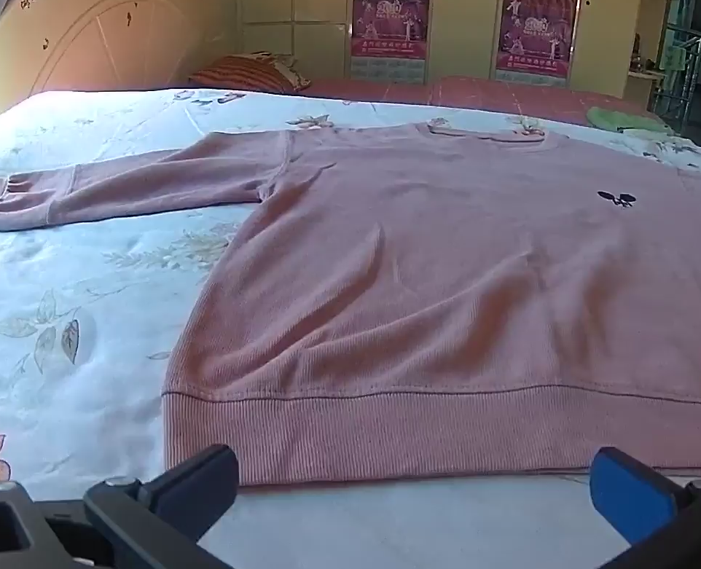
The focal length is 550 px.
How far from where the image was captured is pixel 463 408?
0.296m

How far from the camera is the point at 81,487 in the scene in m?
0.251

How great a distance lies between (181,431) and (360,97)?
205.1 centimetres

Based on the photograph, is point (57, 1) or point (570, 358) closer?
point (570, 358)

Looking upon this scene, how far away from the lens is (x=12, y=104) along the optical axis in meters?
1.086

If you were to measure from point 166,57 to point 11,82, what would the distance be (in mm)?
893

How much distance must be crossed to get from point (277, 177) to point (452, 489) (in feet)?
1.302

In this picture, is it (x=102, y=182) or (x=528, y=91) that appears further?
(x=528, y=91)

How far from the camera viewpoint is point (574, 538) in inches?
8.82

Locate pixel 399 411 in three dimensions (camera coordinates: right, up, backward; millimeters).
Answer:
(27, -71, -295)

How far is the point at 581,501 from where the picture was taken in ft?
0.794

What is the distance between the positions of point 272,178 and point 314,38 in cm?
245.8

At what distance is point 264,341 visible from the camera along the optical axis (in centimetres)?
34.8

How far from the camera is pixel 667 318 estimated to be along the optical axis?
0.365 m

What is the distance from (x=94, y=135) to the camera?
2.271ft

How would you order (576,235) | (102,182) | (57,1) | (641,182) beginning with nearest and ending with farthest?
(576,235) → (102,182) → (641,182) → (57,1)

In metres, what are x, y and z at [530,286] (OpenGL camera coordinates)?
(0.136, -0.001, -0.397)

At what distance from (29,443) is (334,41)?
2.789 metres

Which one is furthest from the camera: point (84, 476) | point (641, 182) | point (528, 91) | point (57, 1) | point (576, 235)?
point (528, 91)

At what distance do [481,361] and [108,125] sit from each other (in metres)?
0.661

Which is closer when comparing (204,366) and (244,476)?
(244,476)

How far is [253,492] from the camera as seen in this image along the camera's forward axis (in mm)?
255

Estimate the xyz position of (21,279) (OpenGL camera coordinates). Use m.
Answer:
(-0.293, 0.010, -0.419)
